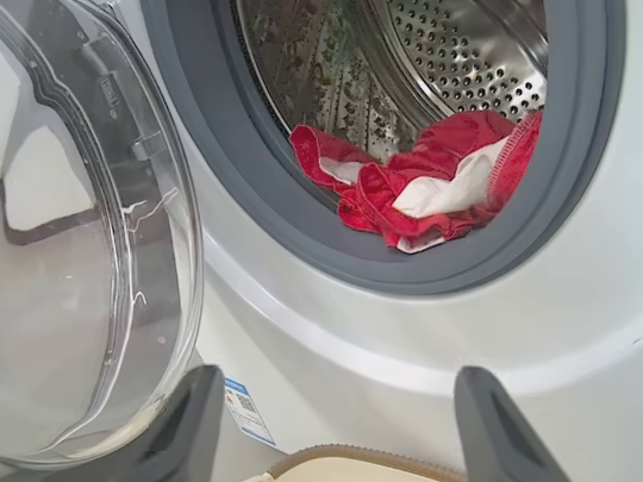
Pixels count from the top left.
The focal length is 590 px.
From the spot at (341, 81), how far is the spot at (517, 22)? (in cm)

18.1 cm

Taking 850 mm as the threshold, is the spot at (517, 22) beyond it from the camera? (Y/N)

N

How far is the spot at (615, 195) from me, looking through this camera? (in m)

0.274 m

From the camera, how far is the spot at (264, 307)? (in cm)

49.9 cm

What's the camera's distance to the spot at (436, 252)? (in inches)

14.5 in

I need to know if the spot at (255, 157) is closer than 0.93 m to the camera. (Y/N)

Y

